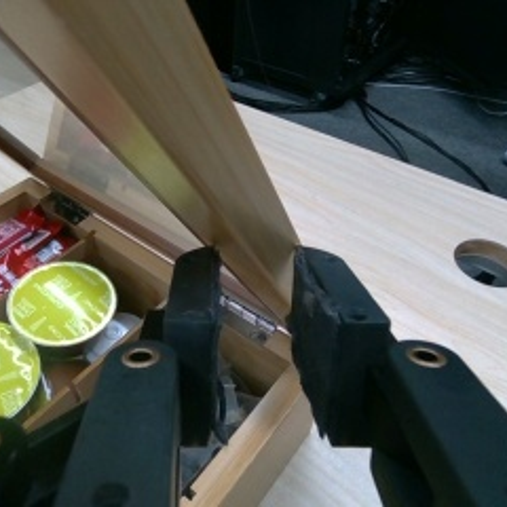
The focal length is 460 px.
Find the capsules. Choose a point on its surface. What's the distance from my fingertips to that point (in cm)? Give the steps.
Where the fingertips would meet: at (251, 279), depth ≈ 11.2 cm
Capsules: at (62, 303), depth ≈ 23.0 cm
Forward = object depth − fingertip depth = 23.0 − 11.2 = 11.8 cm
Right of the fingertips ≈ -8.5 cm
Down from the fingertips ≈ 1.9 cm
Straight-line distance = √(forward² + right² + down²) = √(11.8² + (-8.5)² + 1.9²) = 14.7 cm
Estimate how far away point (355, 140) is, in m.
1.61
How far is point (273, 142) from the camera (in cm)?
46.6
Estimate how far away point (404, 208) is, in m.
0.39
